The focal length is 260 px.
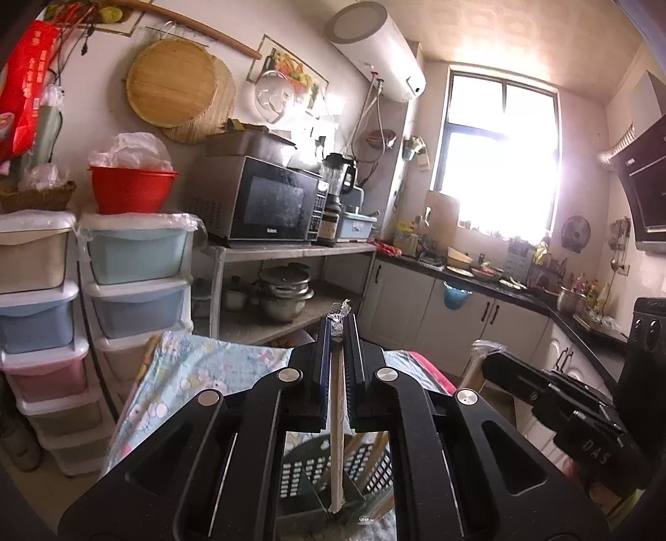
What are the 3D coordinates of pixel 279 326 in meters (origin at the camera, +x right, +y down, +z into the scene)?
(-0.222, 0.259, 1.058)

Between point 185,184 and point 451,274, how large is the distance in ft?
4.821

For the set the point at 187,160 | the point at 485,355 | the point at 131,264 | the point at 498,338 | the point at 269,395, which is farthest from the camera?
the point at 498,338

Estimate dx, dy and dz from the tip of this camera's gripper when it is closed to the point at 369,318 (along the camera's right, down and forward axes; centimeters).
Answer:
(25.3, 32.7, 160.1)

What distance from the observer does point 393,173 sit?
182.7 centimetres

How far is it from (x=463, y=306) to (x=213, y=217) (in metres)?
1.405

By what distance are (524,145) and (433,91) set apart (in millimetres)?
957

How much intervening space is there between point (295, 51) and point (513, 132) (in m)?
1.897

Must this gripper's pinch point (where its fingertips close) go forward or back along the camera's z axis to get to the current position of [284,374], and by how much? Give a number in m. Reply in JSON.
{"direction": "back", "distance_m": 0.053}

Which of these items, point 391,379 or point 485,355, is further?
point 485,355

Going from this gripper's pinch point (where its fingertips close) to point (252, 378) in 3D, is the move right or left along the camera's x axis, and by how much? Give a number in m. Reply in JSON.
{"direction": "left", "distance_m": 0.176}

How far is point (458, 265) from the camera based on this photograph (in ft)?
5.482

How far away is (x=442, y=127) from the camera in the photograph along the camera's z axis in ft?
6.205

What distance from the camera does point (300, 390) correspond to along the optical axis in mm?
74

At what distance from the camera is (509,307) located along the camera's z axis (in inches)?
49.52

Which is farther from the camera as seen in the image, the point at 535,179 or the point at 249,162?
the point at 535,179

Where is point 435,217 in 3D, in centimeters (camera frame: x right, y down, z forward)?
(83.2, -39.3, 192.9)

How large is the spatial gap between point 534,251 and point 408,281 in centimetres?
111.8

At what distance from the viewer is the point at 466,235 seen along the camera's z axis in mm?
1857

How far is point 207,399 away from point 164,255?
65.4cm

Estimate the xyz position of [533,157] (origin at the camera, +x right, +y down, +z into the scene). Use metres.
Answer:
(1.727, -0.932, 1.545)

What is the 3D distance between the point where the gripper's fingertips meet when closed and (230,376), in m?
0.482

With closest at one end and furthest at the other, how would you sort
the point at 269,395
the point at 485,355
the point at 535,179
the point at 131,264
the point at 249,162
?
the point at 269,395
the point at 485,355
the point at 131,264
the point at 249,162
the point at 535,179

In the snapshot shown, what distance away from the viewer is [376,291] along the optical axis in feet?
5.565

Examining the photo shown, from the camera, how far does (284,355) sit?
63.3 centimetres

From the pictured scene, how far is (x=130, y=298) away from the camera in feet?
1.596

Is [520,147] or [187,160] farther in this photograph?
[520,147]
